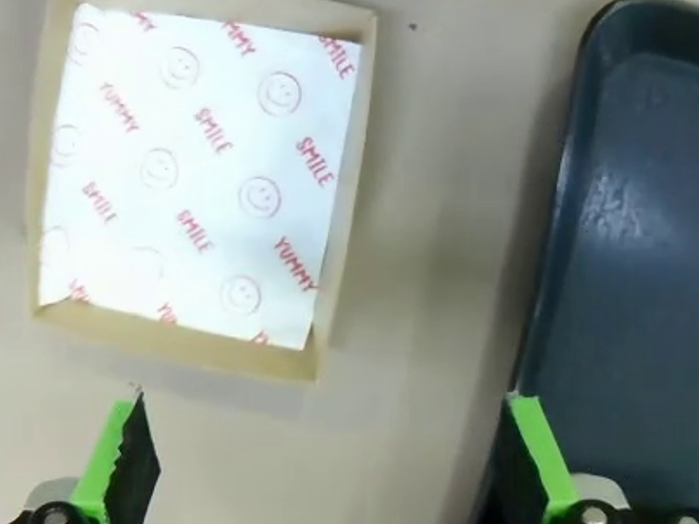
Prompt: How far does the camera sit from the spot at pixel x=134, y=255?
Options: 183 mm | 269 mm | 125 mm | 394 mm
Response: 269 mm

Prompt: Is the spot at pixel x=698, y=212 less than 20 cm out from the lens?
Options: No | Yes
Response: No

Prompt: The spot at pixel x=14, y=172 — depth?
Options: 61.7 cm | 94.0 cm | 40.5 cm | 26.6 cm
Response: 26.6 cm

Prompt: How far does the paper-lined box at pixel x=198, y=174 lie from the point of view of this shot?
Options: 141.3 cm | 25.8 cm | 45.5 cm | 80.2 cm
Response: 25.8 cm

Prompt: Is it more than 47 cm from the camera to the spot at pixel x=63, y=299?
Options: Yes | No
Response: No

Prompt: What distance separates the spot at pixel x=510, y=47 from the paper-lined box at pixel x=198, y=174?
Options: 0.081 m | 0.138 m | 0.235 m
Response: 0.138 m

